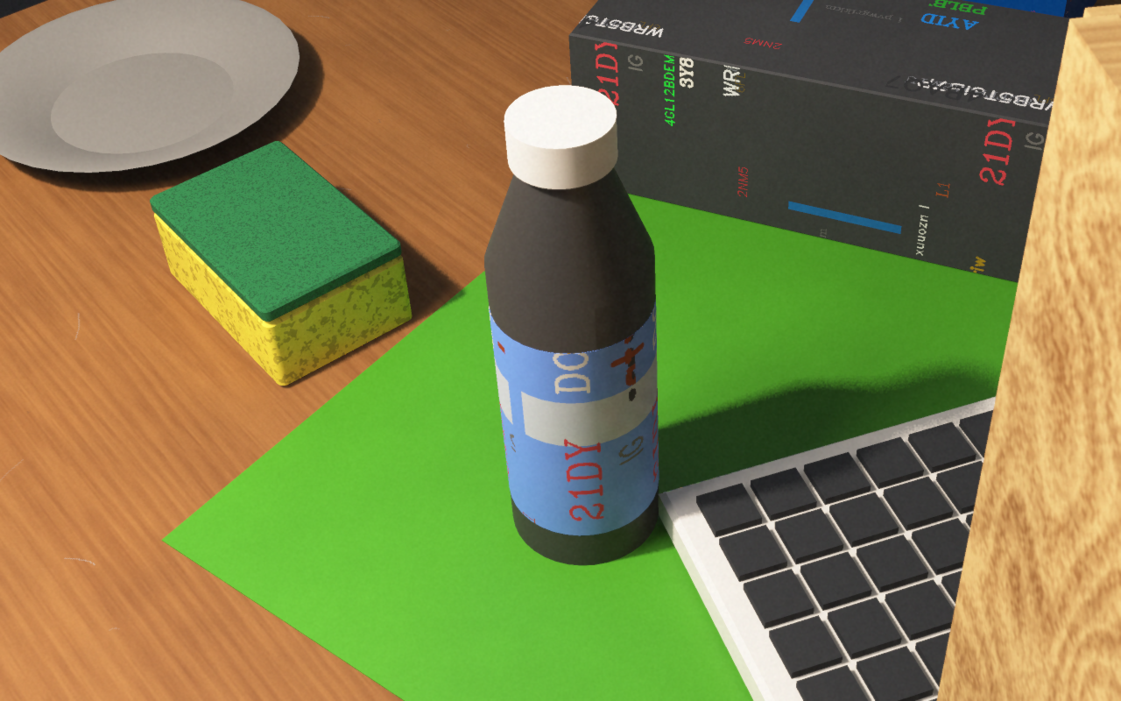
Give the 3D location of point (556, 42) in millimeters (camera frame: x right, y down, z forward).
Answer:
(-2, -149, 730)

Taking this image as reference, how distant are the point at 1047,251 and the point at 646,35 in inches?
14.07

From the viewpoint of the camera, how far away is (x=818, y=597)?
17.92 inches

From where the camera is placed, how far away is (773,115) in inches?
22.78

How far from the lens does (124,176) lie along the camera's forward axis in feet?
2.189

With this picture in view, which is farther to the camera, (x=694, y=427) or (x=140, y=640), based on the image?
(x=694, y=427)

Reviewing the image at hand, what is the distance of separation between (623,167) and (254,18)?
219 mm

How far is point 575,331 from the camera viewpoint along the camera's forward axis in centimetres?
42.2

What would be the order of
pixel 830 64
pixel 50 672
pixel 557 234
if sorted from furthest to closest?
pixel 830 64
pixel 50 672
pixel 557 234

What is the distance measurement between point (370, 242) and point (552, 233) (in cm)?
16.6

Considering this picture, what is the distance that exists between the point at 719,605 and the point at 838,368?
0.128 meters

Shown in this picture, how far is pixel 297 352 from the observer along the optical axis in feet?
1.817

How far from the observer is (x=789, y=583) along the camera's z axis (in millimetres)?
459

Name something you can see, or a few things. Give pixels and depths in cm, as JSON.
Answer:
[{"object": "plate", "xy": [140, 82], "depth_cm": 71.6}, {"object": "bottle", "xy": [574, 333], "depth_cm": 42.2}]

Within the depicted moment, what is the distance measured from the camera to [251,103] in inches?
26.85

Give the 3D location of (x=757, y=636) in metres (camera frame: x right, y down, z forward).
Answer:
(0.059, 0.085, 0.449)

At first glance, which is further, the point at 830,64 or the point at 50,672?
the point at 830,64

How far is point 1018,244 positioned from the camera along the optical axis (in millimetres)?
569
